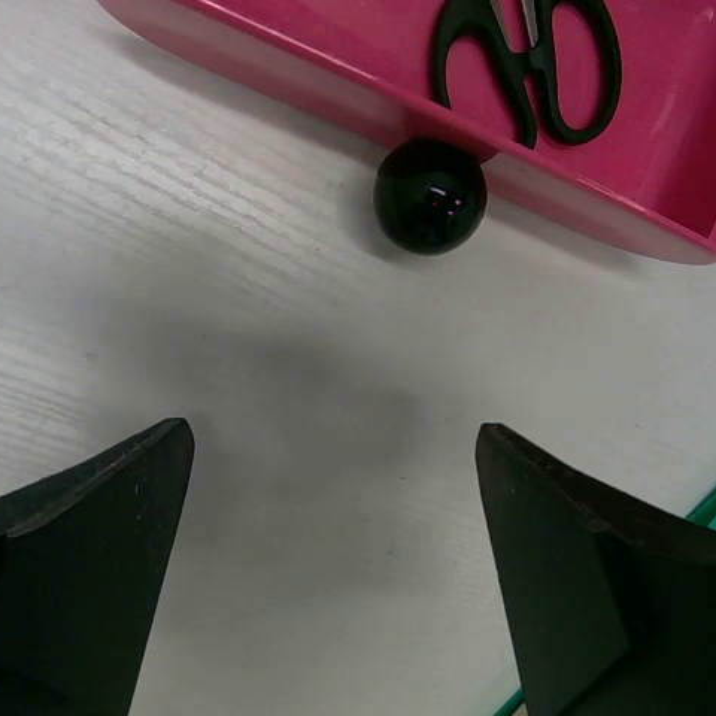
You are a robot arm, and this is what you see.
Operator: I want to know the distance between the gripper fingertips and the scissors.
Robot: 12cm.
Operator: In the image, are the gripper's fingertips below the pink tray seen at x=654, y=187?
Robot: Yes.
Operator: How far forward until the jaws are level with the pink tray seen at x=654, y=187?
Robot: 9cm.
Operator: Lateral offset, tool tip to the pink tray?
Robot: Right: 10cm.
